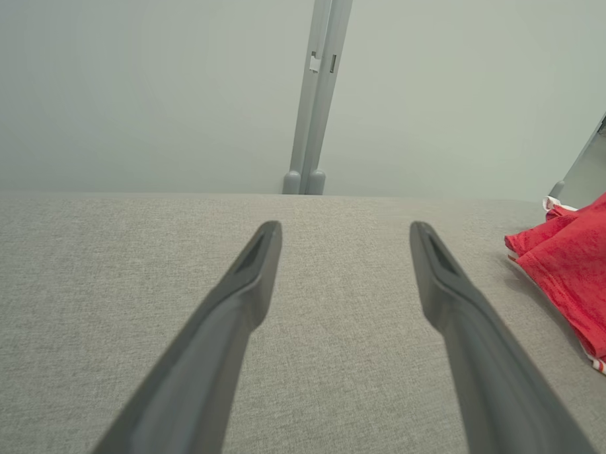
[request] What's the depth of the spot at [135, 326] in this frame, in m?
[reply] It's roughly 0.230 m from the lens.
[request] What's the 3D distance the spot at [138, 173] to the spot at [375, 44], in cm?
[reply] Around 52.9 cm.
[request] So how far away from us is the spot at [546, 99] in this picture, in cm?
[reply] It's about 77.3 cm away.
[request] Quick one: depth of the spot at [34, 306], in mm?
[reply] That's 231 mm.
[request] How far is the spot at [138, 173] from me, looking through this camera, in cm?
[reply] The spot at [138, 173] sits about 65.5 cm away.
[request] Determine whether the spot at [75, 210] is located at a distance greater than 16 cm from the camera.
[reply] Yes
